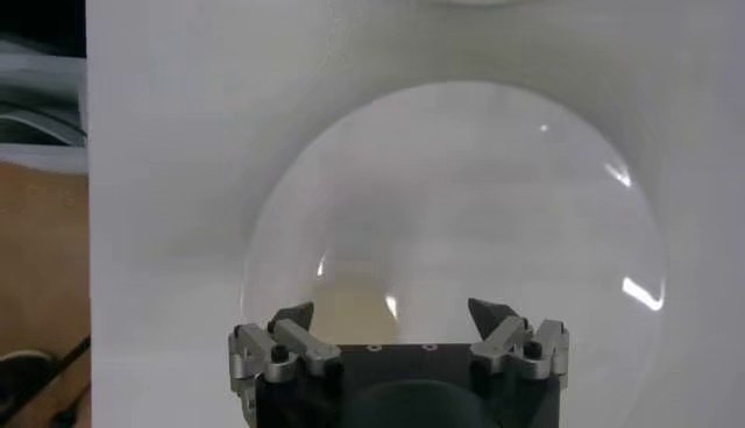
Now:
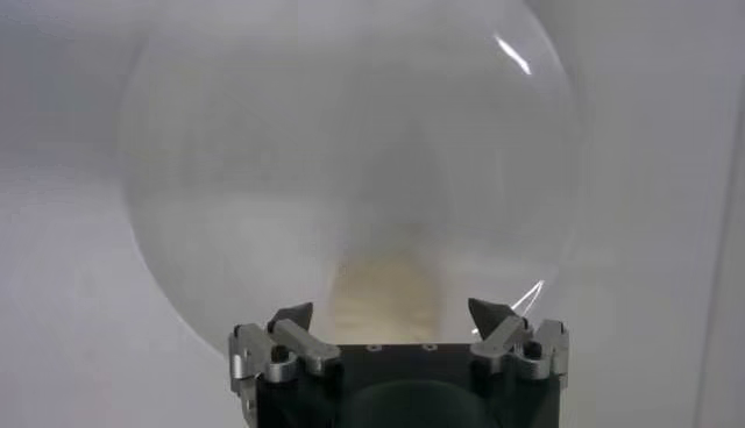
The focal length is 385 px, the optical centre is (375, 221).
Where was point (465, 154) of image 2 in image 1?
[547, 275]
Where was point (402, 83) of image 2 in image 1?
[488, 213]
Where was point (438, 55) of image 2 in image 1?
[522, 186]
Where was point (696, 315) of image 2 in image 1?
out of view
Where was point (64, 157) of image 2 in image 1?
[185, 291]
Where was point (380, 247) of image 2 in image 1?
hidden
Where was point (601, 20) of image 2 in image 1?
[678, 141]
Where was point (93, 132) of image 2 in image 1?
[210, 267]
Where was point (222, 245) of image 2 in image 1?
hidden
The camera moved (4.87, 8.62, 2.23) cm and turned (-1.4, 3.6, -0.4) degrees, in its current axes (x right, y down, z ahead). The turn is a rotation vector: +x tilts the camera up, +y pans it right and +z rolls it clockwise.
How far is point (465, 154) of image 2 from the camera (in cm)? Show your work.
Same point in image 1: (547, 275)
Lens distortion: small
Corrected for the turn = (547, 275) rotated by (1.4, -3.6, 0.4) degrees = (518, 265)
Disparity in y = 265 - 154 = 111 px
Pixels from centre = 265 - 221 = 44 px
Depth = (focal length × move down - pixels from centre × move ahead) / disparity = (385 × 8.62 - 44 × 2.23) / 111 = (3318.7 - 98.12) / 111 = 3220.58 / 111 = 29.0 cm
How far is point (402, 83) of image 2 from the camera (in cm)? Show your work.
Same point in image 1: (488, 213)
Lens distortion: small
Corrected for the turn = (488, 213) rotated by (1.4, -3.6, 0.4) degrees = (462, 204)
Disparity in y = 204 - 83 = 121 px
Pixels from centre = 204 - 221 = -17 px
Depth = (focal length × move down - pixels from centre × move ahead) / disparity = (385 × 8.62 - (-17) × 2.23) / 121 = (3318.7 - (-37.91)) / 121 = 3356.61 / 121 = 27.7 cm
